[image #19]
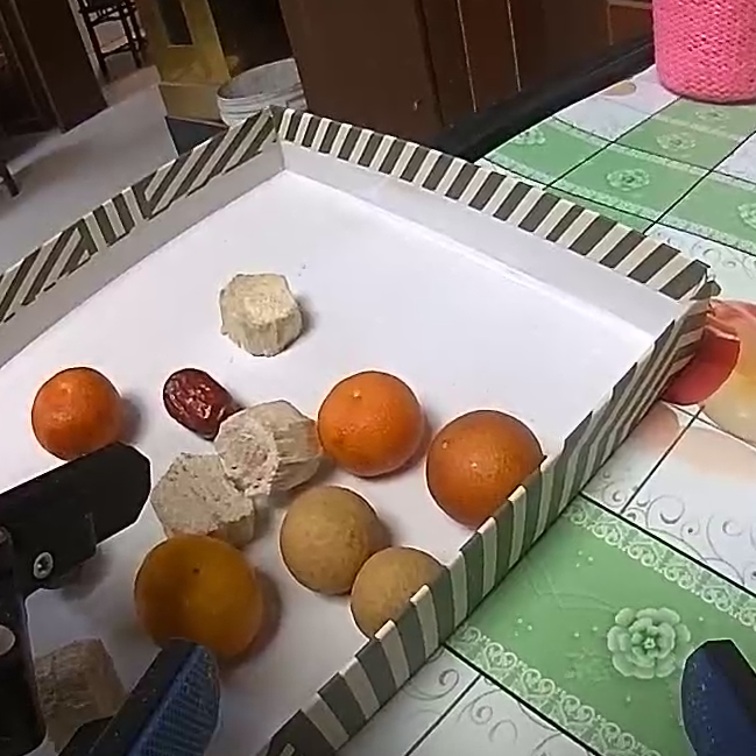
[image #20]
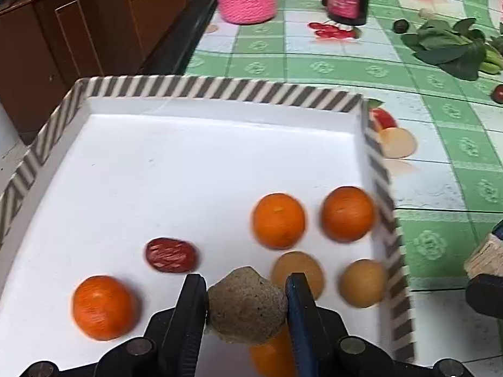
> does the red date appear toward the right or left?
left
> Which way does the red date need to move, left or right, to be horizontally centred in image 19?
right
